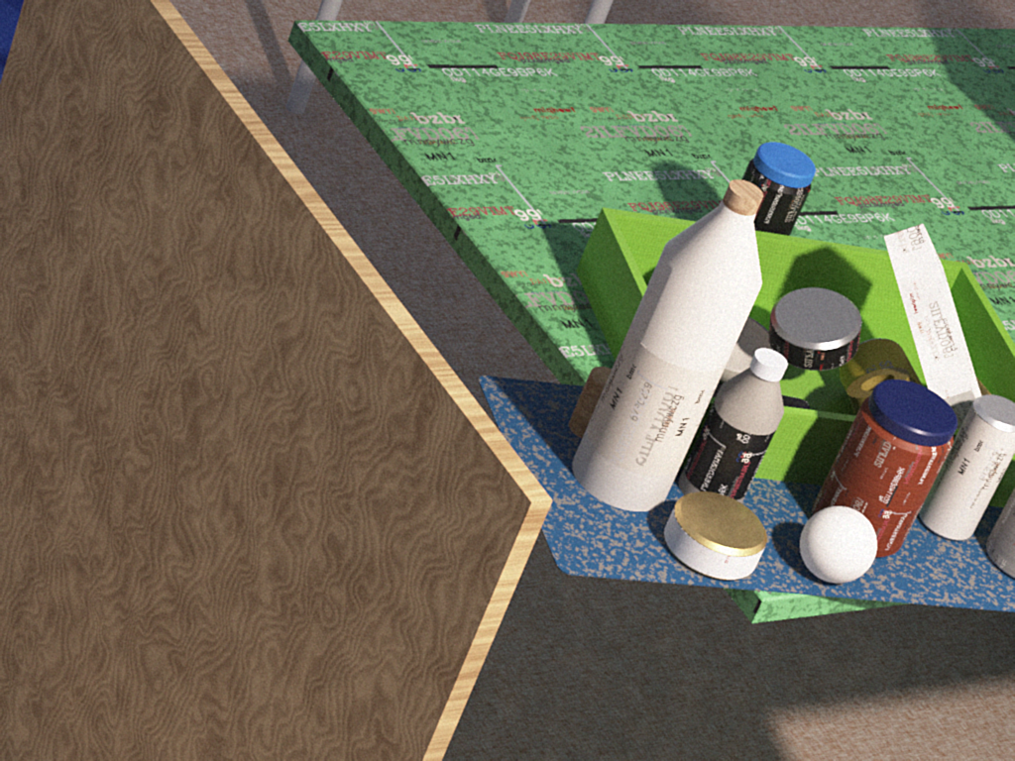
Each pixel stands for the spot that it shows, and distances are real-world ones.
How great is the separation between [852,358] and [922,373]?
0.462 ft

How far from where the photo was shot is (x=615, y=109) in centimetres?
344.2

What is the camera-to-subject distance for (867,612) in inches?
166.28

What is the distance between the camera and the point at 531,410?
2918mm

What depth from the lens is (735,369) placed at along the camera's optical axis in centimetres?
307.9

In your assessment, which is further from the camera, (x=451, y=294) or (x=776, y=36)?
(x=451, y=294)

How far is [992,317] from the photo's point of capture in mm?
3181

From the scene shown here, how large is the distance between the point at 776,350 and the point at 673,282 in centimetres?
35.0

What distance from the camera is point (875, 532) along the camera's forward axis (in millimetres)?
2882

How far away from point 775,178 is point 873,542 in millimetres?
473

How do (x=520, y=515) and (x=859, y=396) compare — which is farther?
(x=859, y=396)

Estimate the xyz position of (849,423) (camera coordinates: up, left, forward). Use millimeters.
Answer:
(-39, -307, 2938)

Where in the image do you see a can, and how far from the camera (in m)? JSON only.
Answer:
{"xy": [815, 329], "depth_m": 3.040}

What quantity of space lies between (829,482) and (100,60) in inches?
31.17

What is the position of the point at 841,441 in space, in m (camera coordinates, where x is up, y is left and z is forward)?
(-0.055, -0.301, 2.948)

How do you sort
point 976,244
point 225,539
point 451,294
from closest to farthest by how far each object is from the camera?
1. point 225,539
2. point 976,244
3. point 451,294

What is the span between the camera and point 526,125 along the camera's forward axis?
10.989 ft

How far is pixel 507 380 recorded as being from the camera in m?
2.945
